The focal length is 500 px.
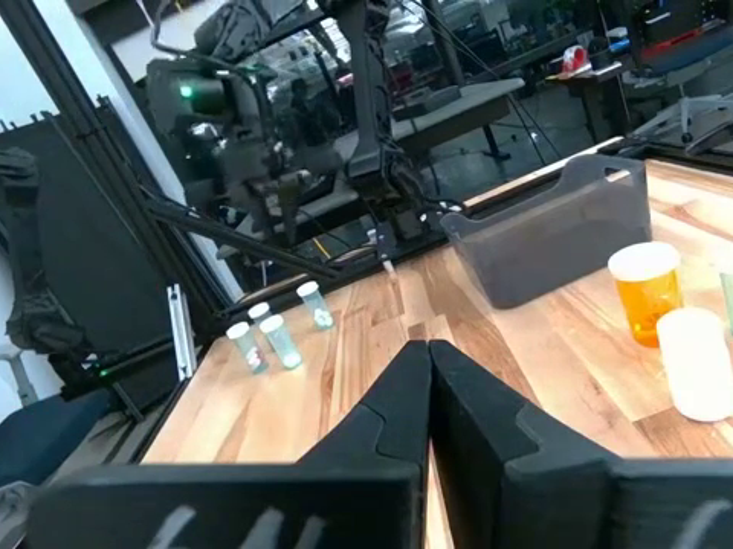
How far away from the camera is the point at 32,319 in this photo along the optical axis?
75.1 centimetres

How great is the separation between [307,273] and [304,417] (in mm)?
322

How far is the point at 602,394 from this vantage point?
33.2cm

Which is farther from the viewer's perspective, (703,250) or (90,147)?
(90,147)

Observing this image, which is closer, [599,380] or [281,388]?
[599,380]

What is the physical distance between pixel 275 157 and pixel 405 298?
0.229m

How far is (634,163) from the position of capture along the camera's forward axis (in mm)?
476

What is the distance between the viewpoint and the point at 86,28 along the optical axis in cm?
330.7

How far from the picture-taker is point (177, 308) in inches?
29.41

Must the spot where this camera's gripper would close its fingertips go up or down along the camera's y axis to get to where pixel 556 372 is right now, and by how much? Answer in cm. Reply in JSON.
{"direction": "down", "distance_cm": 5.7}

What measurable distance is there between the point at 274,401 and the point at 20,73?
11.843 feet

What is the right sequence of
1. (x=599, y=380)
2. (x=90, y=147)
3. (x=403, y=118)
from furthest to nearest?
(x=403, y=118), (x=90, y=147), (x=599, y=380)

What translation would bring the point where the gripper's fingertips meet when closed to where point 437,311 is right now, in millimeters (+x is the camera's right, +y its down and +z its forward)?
(65, 23, 441)

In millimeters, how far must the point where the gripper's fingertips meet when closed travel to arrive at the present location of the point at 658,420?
255

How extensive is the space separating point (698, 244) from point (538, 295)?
15.1 cm

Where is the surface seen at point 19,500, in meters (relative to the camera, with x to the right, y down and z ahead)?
(-1.027, 0.672, 1.495)

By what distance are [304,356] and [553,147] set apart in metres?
3.302

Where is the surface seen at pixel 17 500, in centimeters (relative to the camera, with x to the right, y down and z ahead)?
(-103.2, 67.2, 149.5)

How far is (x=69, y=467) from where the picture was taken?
1654mm

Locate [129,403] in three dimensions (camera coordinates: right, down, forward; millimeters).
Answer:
(-1276, 695, 2706)

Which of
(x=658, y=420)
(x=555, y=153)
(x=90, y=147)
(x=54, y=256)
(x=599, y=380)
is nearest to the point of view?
(x=658, y=420)

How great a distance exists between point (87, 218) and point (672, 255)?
295.0cm

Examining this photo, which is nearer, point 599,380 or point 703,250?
point 599,380

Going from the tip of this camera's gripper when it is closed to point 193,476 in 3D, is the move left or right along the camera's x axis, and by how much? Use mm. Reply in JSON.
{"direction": "left", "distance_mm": 27}

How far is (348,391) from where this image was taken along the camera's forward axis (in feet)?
1.573

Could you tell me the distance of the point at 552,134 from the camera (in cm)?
339.6

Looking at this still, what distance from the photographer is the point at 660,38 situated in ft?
6.587
